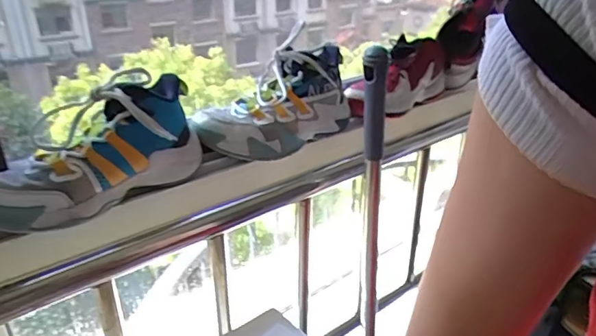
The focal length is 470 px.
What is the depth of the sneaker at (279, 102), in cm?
62.6
